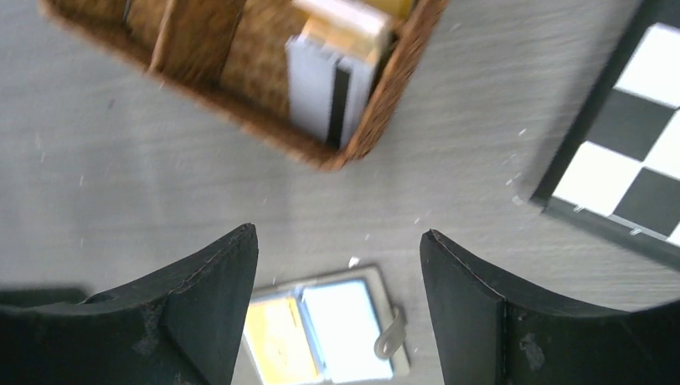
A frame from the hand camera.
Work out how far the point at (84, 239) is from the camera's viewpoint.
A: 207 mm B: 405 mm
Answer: B
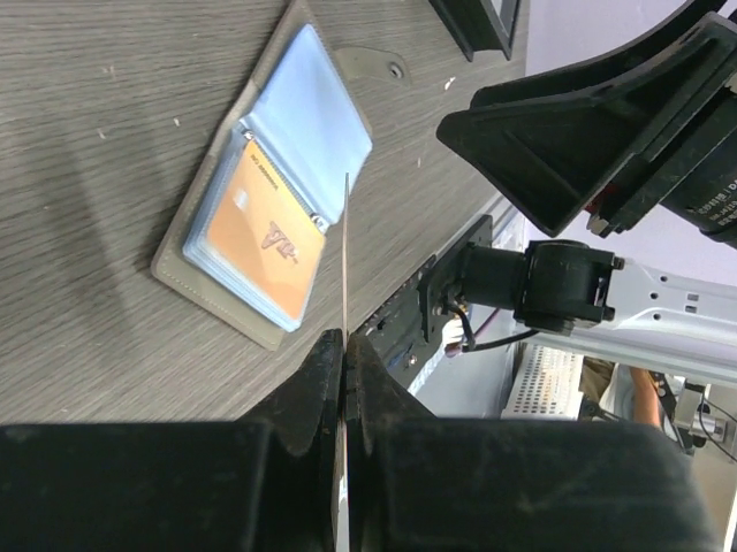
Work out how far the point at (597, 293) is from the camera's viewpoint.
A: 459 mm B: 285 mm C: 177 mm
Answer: A
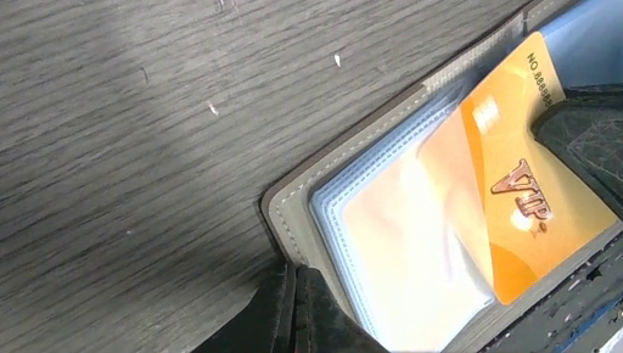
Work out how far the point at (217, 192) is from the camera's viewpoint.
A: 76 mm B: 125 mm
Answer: B
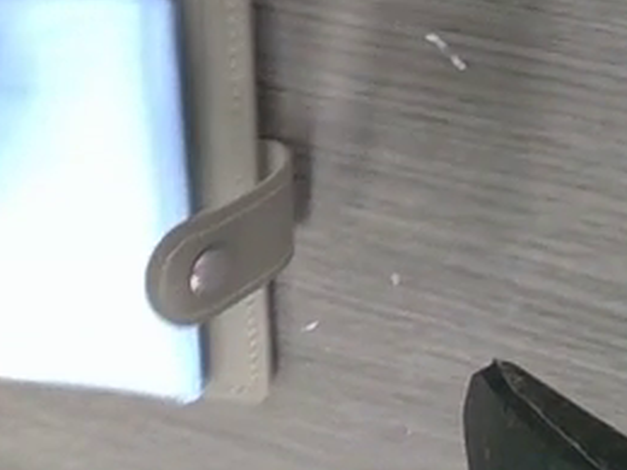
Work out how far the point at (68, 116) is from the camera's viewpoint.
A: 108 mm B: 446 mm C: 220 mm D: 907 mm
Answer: C
